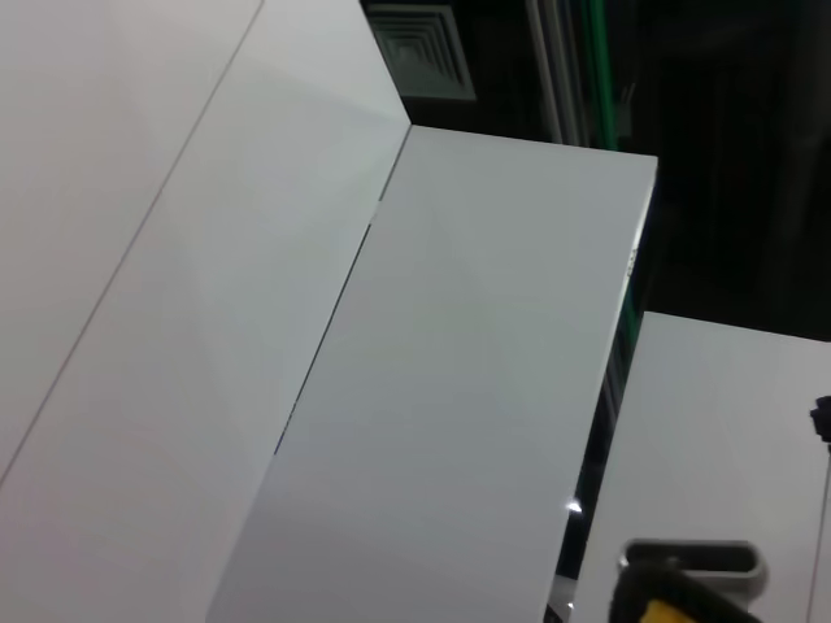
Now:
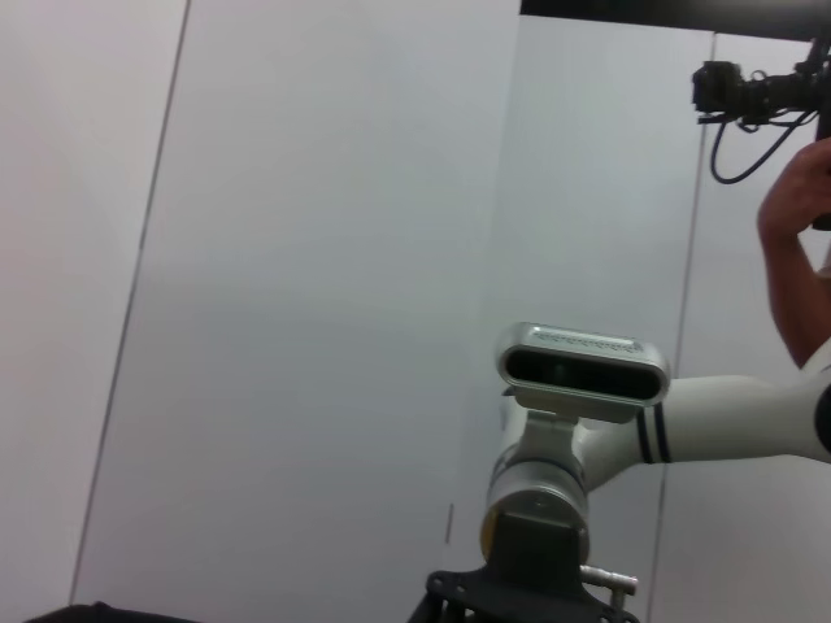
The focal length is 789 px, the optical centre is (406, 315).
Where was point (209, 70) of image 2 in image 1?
[351, 342]
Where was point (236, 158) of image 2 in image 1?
[358, 414]
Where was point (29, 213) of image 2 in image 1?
[180, 441]
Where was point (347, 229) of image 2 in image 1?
[439, 488]
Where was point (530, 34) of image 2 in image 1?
[664, 330]
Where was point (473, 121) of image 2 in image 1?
[563, 408]
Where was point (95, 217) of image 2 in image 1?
[233, 449]
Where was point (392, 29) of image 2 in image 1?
[503, 324]
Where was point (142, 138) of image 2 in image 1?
[286, 389]
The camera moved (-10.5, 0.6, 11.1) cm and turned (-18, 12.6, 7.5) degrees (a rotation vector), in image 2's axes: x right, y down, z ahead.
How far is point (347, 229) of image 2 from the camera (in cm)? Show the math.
In image 1: (439, 488)
Lens distortion: small
Without the rotation = (439, 488) rotated by (18, -12.6, -7.5) degrees = (270, 243)
Disparity in x = 270 - 347 = -77 px
Pixels from centre = 270 - 406 = -136 px
Depth = (focal length * move right - pixels from centre * move ahead) / disparity = (789 * (-10.5) - (-136) * 11.1) / (-77) = (-8284.5 - (-1509.6)) / (-77) = -6774.9 / (-77) = 88.0 cm
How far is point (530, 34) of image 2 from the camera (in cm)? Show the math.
In image 1: (664, 330)
Lens distortion: small
Without the rotation = (664, 330) rotated by (18, -12.6, -7.5) degrees = (472, 57)
Disparity in x = 472 - 530 = -58 px
Pixels from centre = 472 - 406 = 66 px
Depth = (focal length * move right - pixels from centre * move ahead) / disparity = (789 * (-10.5) - 66 * 11.1) / (-58) = (-8284.5 - 732.6) / (-58) = -9017.1 / (-58) = 155.5 cm
